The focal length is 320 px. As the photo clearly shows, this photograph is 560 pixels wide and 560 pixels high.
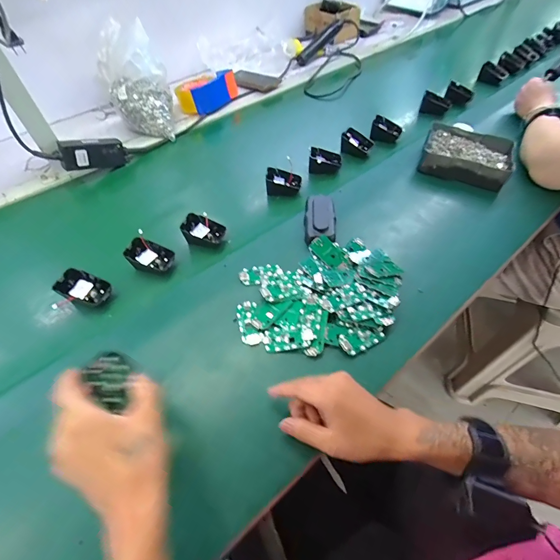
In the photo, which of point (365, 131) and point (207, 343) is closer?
point (207, 343)

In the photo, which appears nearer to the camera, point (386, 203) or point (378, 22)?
point (386, 203)

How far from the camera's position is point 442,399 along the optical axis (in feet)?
3.549

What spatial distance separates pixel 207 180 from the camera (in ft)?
2.802

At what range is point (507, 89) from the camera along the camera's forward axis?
868 millimetres

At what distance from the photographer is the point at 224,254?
51.3 cm

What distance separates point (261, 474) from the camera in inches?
14.51

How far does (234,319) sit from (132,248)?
0.652ft

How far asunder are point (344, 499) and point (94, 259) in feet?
2.478

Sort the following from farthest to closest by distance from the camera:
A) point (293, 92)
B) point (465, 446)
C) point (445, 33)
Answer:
point (445, 33) > point (293, 92) > point (465, 446)

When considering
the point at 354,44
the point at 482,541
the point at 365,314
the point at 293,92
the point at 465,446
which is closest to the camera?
the point at 465,446

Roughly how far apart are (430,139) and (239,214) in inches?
20.45

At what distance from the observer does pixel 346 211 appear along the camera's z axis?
565mm

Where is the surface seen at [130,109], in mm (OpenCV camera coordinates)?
(-331, -379, 706)

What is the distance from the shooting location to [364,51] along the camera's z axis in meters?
1.127

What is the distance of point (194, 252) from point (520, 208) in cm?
62.1

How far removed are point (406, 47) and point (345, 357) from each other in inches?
48.66

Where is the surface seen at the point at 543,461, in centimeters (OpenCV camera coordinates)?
(26.4, 18.2, 31.8)

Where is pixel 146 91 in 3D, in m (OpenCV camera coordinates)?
(-0.305, -0.430, 0.727)

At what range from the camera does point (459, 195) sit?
0.615 m

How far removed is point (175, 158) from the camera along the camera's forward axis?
78.5 cm

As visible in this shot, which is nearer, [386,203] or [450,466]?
[450,466]
